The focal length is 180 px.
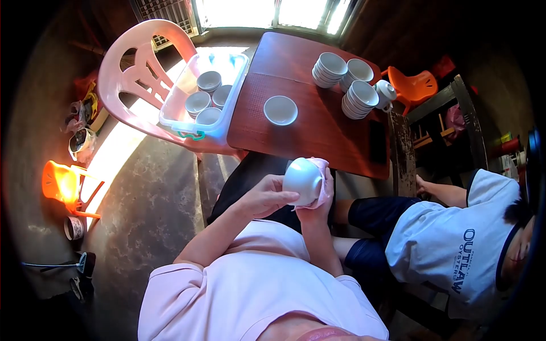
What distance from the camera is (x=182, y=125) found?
44.4 cm

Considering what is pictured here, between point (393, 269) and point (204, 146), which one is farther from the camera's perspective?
point (204, 146)

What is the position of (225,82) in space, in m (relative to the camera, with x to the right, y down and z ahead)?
(-0.191, -0.351, 0.627)

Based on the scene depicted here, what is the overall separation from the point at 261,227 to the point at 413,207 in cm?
49.1

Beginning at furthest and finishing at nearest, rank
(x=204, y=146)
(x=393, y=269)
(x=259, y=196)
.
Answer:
(x=204, y=146), (x=393, y=269), (x=259, y=196)

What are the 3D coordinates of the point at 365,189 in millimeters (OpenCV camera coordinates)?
(628, 136, 1069)

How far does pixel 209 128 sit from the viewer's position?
45.4cm

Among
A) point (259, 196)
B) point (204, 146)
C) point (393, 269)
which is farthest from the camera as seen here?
point (204, 146)

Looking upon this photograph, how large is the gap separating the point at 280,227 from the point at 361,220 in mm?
314

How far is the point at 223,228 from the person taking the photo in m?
0.334

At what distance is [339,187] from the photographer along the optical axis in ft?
3.653

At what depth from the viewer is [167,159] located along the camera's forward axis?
102.1cm

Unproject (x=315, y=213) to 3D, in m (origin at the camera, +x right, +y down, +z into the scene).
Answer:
(0.086, 0.091, 0.344)

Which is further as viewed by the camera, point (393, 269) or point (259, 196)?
point (393, 269)

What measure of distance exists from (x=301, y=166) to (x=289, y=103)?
256mm

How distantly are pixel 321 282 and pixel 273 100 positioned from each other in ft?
1.577

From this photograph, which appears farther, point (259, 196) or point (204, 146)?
point (204, 146)

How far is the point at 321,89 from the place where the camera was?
22.55 inches

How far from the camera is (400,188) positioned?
0.573 meters

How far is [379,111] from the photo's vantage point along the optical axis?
1.901ft

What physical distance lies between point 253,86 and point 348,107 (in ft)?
1.080

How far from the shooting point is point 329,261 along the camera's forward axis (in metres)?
0.343

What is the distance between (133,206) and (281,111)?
1.173m
